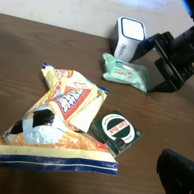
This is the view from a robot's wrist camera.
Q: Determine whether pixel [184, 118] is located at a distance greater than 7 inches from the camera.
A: Yes
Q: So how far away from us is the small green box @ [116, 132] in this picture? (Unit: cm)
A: Approximately 27.9 centimetres.
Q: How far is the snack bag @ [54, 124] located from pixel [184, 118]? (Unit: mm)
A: It's about 337 millimetres.
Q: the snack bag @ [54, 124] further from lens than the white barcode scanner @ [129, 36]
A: No
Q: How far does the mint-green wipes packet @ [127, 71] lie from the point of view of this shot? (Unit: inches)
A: I'd say 17.0 inches.
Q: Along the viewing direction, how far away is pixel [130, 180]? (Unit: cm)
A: I'd say 25.9 centimetres.
